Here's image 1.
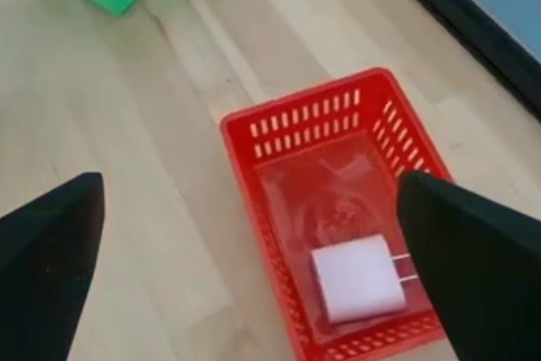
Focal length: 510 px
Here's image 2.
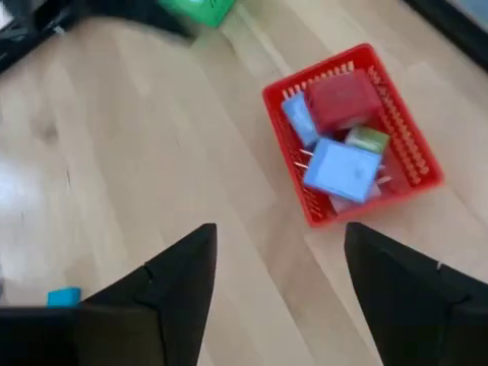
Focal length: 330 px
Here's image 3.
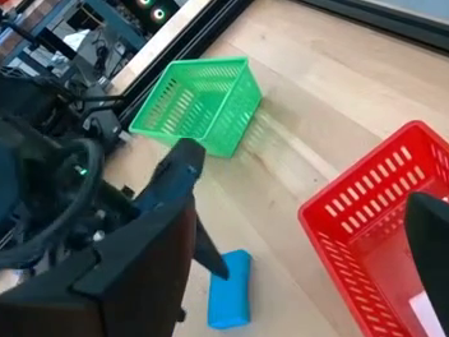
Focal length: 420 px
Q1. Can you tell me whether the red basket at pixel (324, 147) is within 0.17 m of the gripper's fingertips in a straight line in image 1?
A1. no

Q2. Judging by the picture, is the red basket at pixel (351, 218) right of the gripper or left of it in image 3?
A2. right

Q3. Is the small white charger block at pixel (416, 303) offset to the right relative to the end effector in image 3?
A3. yes

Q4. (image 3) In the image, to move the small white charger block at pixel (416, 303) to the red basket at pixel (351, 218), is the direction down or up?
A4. up

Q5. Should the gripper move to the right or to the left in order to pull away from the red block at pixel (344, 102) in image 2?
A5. left

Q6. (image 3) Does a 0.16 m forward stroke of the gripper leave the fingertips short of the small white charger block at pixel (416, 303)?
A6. no

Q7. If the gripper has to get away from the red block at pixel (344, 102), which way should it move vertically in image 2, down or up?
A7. down

